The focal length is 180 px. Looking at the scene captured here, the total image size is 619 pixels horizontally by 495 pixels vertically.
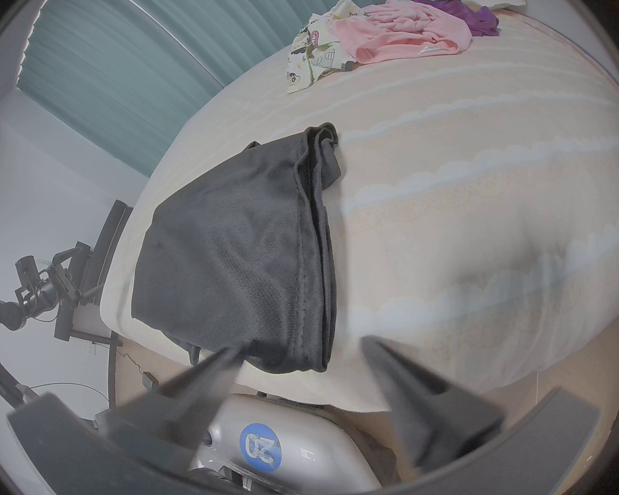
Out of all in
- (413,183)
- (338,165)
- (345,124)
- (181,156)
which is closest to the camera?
(413,183)

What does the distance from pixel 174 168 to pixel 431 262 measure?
672mm

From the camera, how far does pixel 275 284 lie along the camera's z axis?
107mm

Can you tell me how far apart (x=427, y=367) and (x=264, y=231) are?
12.6 centimetres

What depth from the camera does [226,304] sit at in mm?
117

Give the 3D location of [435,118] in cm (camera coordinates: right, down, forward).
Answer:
(10.8, -10.8, 11.9)

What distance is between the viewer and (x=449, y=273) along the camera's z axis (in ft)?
0.268

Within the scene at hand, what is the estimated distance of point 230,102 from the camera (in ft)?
1.605

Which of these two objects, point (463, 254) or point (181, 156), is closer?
point (463, 254)

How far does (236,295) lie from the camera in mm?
114

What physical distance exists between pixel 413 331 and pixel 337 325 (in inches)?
1.60

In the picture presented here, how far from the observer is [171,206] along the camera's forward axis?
0.226 metres

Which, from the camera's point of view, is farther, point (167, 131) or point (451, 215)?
point (167, 131)

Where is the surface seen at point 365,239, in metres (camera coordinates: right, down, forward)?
(0.034, -0.005, 0.111)

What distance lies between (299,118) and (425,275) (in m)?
0.232

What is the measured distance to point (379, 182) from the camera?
0.122 m

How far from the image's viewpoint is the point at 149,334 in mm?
204

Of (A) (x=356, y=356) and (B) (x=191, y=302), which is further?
(B) (x=191, y=302)

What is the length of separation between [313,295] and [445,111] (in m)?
0.187

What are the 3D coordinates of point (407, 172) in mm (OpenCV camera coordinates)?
(68, -52, 115)

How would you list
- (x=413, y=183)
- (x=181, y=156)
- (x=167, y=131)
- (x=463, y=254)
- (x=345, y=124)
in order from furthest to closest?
(x=167, y=131) → (x=181, y=156) → (x=345, y=124) → (x=413, y=183) → (x=463, y=254)

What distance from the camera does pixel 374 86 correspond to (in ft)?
0.566

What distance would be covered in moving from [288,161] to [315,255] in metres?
0.085
